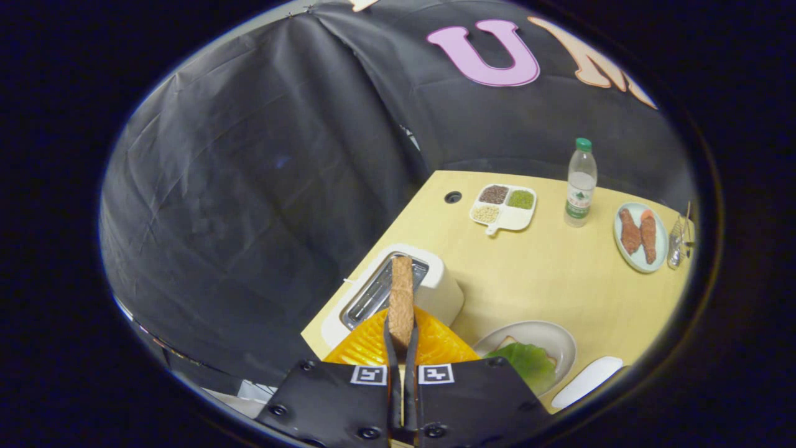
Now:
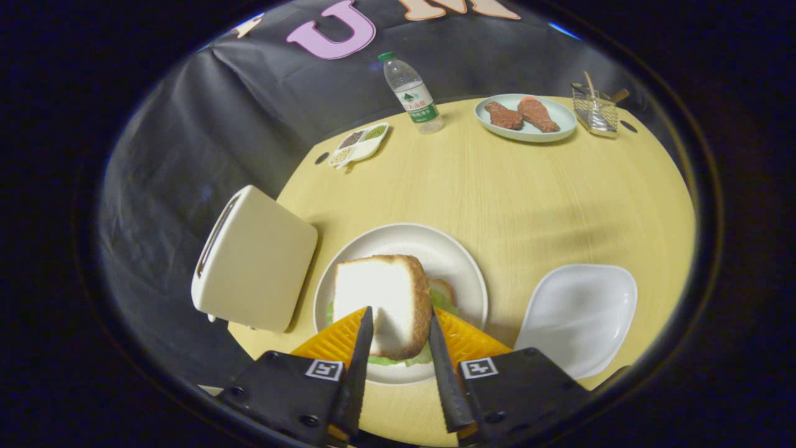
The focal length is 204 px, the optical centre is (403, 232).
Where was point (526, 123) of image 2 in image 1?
[640, 247]
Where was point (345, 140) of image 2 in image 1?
[485, 190]
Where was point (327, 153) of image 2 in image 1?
[459, 194]
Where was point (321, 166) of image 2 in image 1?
[454, 209]
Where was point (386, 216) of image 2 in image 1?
[530, 306]
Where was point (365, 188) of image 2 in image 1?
[514, 267]
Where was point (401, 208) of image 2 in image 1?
[543, 302]
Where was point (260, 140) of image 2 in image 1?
[378, 145]
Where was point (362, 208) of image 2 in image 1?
[509, 288]
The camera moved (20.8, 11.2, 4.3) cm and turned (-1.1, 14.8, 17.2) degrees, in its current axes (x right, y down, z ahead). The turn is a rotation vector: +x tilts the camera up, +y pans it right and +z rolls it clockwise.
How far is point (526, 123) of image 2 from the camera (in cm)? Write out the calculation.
Match in image 1: (640, 247)
Lens distortion: too large to triangulate
Depth ≈ 28.0 cm
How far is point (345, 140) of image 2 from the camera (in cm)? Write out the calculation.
Match in image 1: (485, 190)
Lens distortion: too large to triangulate
Depth ≈ 50.8 cm
